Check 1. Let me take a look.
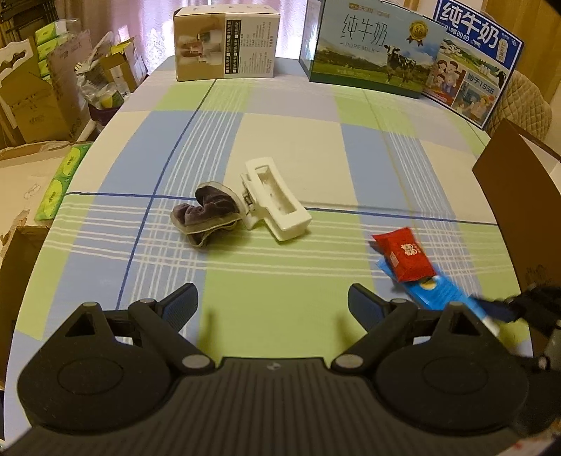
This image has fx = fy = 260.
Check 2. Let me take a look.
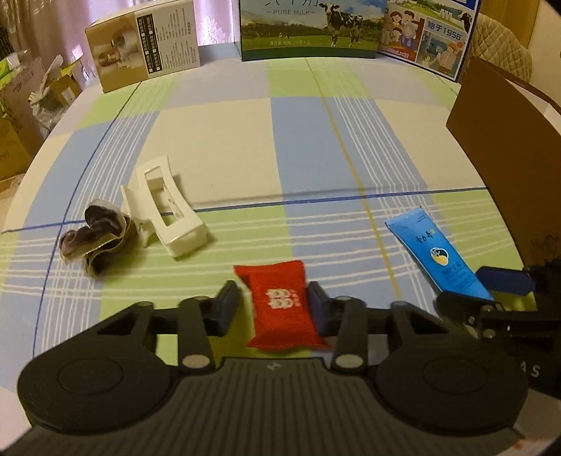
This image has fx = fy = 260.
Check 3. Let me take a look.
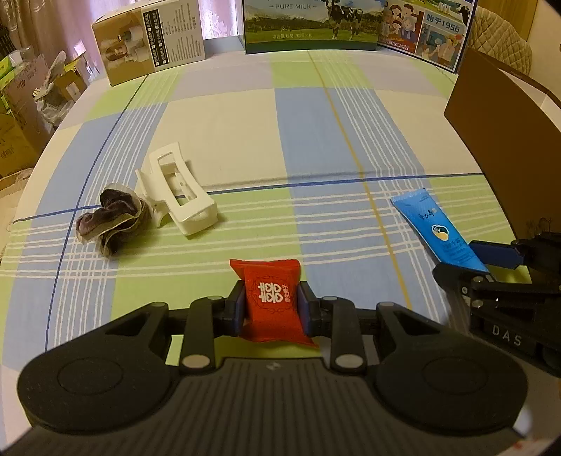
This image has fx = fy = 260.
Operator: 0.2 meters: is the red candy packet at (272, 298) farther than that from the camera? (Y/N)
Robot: N
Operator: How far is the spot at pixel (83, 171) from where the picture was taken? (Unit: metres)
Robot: Its depth is about 0.245 meters.
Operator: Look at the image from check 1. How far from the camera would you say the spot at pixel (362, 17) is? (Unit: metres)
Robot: It's 0.341 meters away.
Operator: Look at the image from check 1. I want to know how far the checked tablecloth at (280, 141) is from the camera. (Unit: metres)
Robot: About 0.329 meters from the camera.
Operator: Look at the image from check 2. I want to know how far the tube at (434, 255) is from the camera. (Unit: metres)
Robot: The camera is 0.176 meters from the tube at (434, 255).
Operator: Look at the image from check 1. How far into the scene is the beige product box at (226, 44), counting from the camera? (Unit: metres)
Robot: About 0.373 meters.
